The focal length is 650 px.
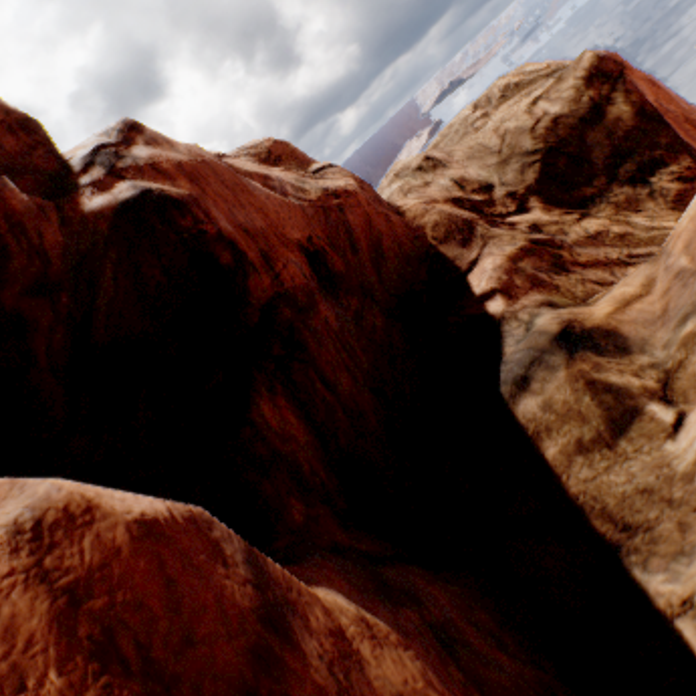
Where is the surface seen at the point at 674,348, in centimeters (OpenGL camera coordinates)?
(380, 8, -776)

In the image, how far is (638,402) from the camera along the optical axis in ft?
25.2

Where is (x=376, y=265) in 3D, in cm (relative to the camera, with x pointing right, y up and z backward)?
(51, 162, -1190)

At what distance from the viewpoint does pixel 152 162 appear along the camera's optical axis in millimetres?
8744

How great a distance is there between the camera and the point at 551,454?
25.8ft

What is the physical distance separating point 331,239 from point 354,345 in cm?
221

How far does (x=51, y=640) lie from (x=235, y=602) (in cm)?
102

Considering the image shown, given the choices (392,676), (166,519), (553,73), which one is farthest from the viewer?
(553,73)

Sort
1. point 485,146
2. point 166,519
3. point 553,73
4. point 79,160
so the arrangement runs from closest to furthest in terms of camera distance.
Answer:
point 166,519 → point 79,160 → point 485,146 → point 553,73

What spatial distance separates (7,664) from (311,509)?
4.10m

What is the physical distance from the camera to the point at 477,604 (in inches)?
263

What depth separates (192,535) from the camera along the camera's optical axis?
4.05 m

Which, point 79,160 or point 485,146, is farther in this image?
point 485,146

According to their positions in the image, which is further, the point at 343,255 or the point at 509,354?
the point at 343,255

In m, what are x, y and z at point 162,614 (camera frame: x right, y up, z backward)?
(-0.94, -1.29, -3.48)

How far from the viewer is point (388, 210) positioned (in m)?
13.6

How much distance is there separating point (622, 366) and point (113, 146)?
7.64 m

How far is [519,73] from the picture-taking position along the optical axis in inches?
768

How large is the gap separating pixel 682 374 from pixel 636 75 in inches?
429

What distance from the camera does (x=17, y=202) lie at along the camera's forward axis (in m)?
6.96

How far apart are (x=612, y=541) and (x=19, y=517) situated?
5.45m

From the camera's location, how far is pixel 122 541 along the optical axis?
3.67 meters

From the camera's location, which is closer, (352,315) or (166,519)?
(166,519)
